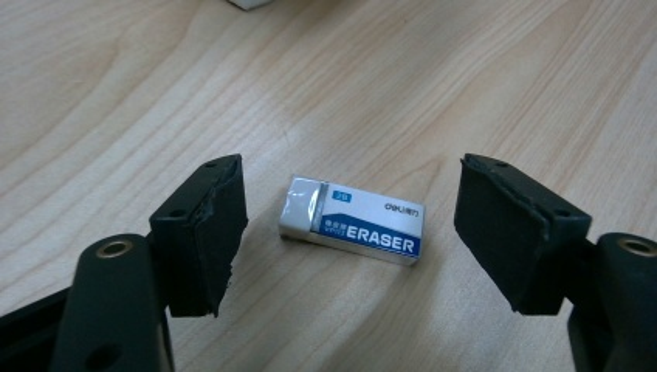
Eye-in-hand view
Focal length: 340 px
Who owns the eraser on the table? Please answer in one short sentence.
The owner of the eraser cannot be determined from the photo.
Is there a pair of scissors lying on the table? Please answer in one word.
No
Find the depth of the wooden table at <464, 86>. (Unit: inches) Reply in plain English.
The z-distance from the camera to the wooden table at <464, 86> is 5.6 inches.
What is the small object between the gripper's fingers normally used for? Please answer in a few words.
Removing pencil marks
